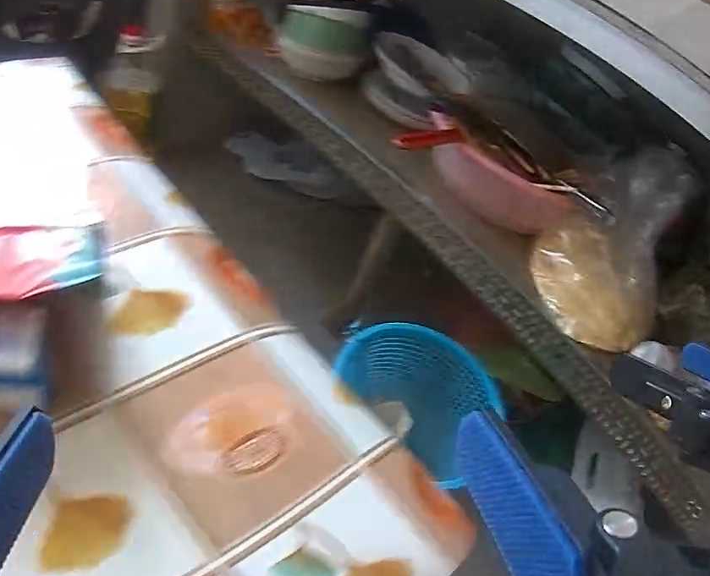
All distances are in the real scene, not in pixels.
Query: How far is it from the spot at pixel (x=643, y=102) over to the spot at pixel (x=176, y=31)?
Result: 0.917 m
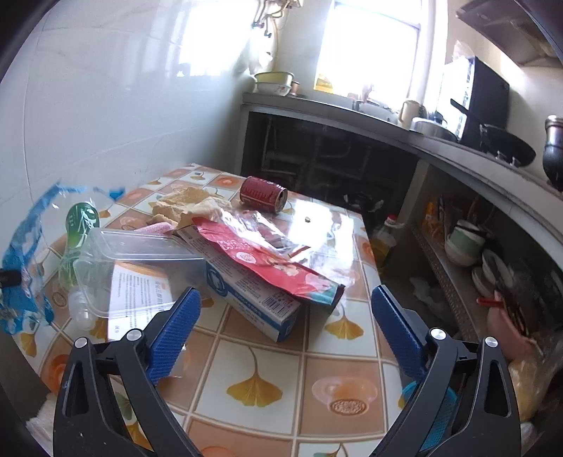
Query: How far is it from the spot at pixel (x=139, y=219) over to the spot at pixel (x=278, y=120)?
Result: 1.297 m
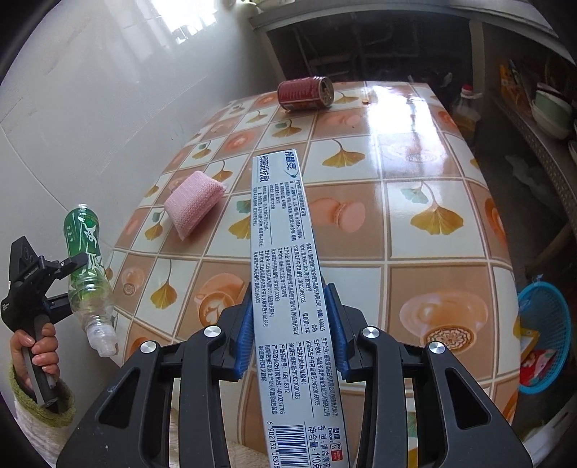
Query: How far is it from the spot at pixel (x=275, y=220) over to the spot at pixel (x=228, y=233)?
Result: 0.153 m
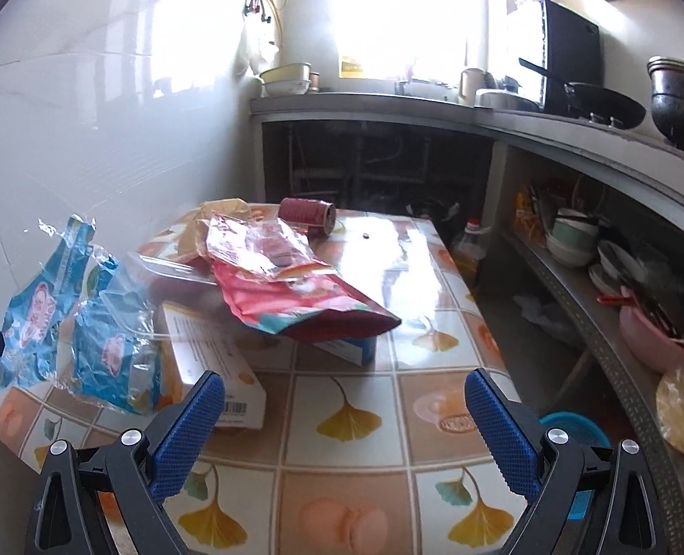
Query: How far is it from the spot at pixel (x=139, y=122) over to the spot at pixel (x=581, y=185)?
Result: 1.409 m
